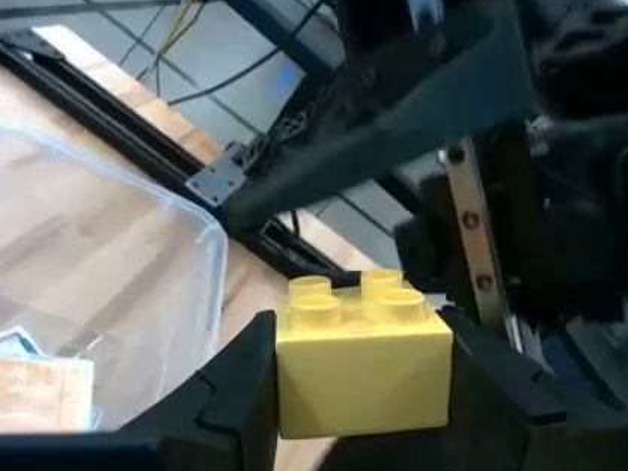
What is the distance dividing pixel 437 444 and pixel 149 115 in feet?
2.303

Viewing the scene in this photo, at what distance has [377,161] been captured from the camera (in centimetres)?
11.5

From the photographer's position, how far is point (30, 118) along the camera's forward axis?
576mm

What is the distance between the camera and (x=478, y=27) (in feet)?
0.404

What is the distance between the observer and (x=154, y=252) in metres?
0.538

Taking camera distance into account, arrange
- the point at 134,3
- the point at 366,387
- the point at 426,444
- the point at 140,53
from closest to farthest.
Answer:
1. the point at 366,387
2. the point at 426,444
3. the point at 140,53
4. the point at 134,3

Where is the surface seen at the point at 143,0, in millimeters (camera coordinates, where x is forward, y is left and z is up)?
(3573, 1253, 1728)

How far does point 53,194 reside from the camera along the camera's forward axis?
51.0 cm

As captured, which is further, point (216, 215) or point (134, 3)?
point (134, 3)

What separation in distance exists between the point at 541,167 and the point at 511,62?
3.7 centimetres

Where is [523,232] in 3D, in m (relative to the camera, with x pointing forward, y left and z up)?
(0.147, -0.063, 0.001)

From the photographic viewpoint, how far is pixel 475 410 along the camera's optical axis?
2.96 inches

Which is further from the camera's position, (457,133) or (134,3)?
(134,3)

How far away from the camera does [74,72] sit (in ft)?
2.188

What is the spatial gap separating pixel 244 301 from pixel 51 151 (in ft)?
0.946

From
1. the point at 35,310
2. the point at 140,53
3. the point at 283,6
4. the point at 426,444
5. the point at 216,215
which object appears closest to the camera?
the point at 426,444

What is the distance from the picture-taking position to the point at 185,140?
28.85 inches

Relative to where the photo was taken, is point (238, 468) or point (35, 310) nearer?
point (238, 468)

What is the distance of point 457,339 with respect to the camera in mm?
88

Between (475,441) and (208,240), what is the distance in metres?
0.317

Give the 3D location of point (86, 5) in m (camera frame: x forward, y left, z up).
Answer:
(3.049, 1.434, 1.452)

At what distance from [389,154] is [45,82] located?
64.0 cm

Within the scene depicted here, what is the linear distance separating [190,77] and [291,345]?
2.748 metres
